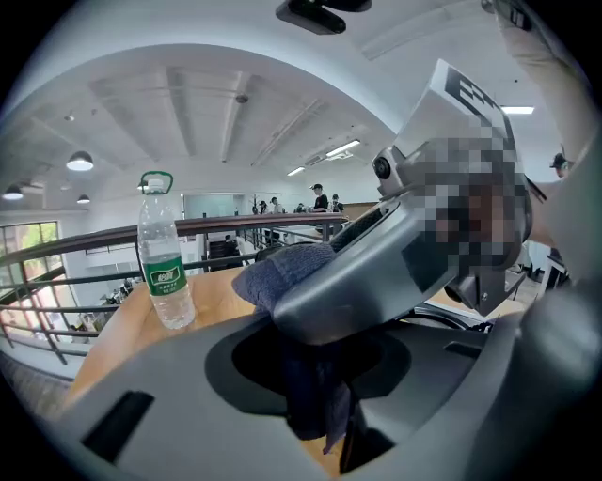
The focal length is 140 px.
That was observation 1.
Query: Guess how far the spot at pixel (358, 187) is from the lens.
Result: 4.35 metres
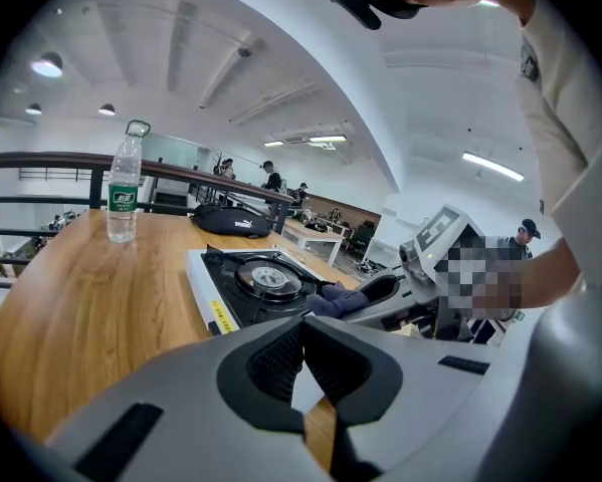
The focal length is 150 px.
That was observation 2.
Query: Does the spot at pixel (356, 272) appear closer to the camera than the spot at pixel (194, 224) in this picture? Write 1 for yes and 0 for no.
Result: 0
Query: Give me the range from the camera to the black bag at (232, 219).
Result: 0.63 metres
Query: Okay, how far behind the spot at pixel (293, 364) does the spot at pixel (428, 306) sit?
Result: 0.03 metres
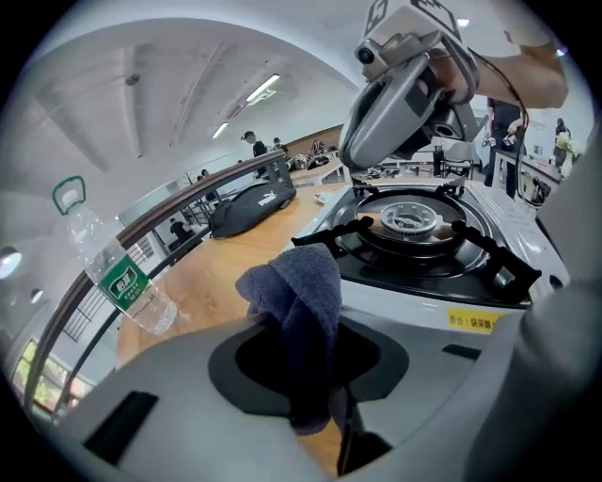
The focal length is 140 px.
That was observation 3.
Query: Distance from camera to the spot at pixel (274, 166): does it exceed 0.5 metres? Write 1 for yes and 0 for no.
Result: 1
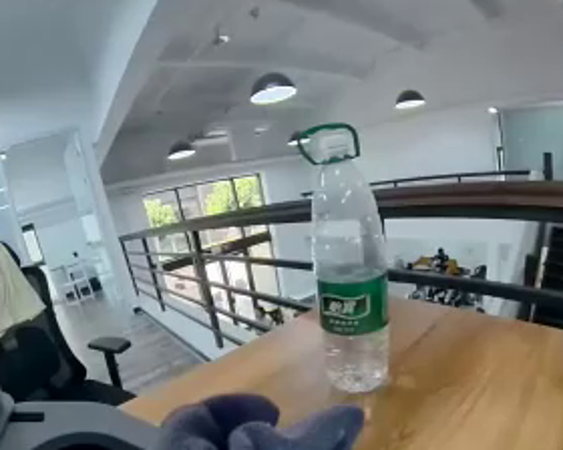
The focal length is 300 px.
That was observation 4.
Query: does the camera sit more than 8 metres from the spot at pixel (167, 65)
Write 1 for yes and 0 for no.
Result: 0
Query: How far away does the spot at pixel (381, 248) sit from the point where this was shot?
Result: 0.36 metres
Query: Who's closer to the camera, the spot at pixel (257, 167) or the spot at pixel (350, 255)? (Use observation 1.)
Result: The spot at pixel (350, 255)
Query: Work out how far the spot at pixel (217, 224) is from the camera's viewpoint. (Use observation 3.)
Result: 0.47 metres
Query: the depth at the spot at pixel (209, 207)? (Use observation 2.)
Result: 0.61 metres
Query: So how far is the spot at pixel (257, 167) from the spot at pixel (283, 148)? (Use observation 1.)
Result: 1.58 metres
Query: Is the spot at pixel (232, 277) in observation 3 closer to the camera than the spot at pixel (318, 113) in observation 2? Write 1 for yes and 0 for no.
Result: 1
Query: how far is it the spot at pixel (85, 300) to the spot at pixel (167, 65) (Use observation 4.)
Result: 3.67 metres
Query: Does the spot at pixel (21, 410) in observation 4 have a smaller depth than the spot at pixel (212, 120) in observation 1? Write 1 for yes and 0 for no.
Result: 1
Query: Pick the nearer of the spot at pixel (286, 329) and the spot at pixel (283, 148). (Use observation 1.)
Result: The spot at pixel (286, 329)
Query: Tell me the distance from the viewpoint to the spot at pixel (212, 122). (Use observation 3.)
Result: 3.42 metres
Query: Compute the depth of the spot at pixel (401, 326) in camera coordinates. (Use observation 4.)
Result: 0.54 metres
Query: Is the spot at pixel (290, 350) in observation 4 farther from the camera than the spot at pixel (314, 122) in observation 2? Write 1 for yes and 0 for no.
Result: 0
